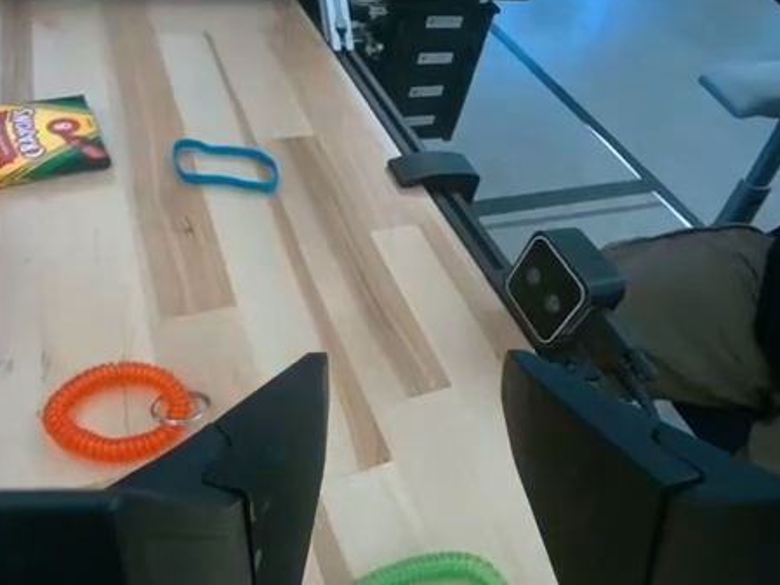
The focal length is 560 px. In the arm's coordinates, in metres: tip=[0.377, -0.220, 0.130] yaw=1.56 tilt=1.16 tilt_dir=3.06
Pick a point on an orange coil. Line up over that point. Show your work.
Orange coil: at (118, 407)
Spot straight below the gripper: below the picture
Offset right in the picture ~ -0.100 m
Offset up in the picture ~ 0.069 m
Picture right, in the arm's axes = (cos(yaw), sin(yaw)) = (cos(1.56), sin(1.56)) = (0.011, 1.000)
Picture up, in the arm's axes = (-sin(yaw), cos(yaw)) = (-1.000, 0.011)
Move = offset right * picture right + offset up * picture up = -0.100 * (0.011, 1.000) + 0.069 * (-1.000, 0.011) = (-0.070, -0.099) m
New position = tip + move = (0.377, -0.220) + (-0.070, -0.099) = (0.307, -0.319) m
Distance to move = sqrt((-0.070)**2 + (-0.099)**2) = 0.121 m
Lined up to begin with (within 0.02 m)? 0.121 >= 0.02, so no
